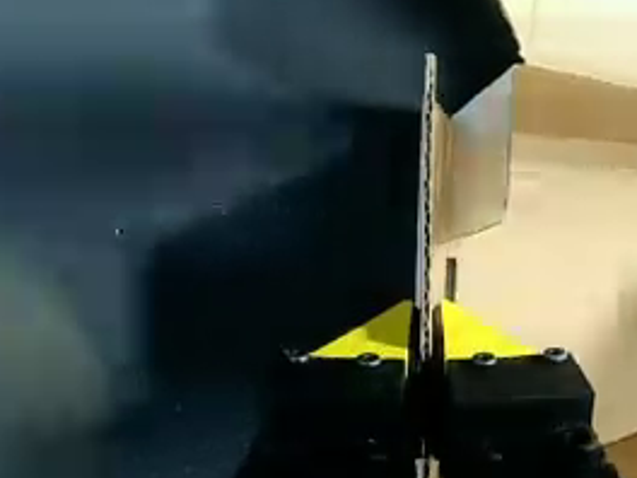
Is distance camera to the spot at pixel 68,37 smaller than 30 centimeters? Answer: Yes
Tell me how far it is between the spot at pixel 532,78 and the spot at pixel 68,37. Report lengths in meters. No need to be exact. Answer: 0.14 meters
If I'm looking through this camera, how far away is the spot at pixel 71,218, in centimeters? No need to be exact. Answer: 14 centimeters
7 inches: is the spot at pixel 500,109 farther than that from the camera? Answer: No
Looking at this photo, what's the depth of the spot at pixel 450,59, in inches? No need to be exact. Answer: 6 inches
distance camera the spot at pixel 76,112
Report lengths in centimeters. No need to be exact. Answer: 13 centimeters
